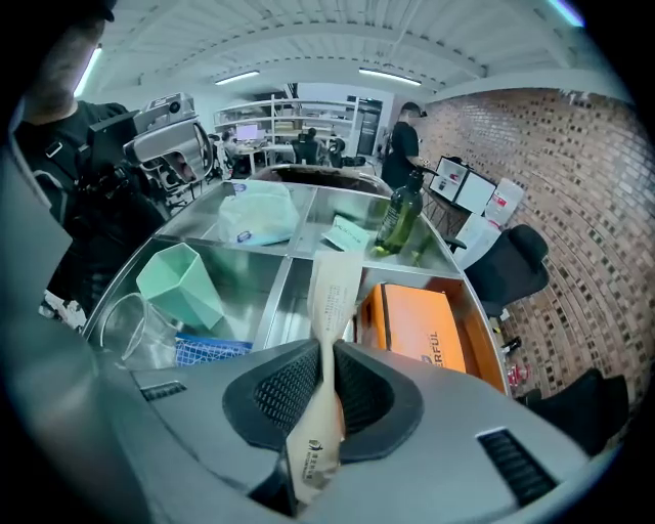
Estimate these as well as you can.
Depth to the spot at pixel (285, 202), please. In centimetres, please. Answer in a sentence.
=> The range from the camera to the spot at pixel (285, 202) is 28.7 cm.
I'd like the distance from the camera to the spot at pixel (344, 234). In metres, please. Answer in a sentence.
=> From where the picture was taken, the spot at pixel (344, 234) is about 0.360 m away.
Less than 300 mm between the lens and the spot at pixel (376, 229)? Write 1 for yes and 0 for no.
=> 0
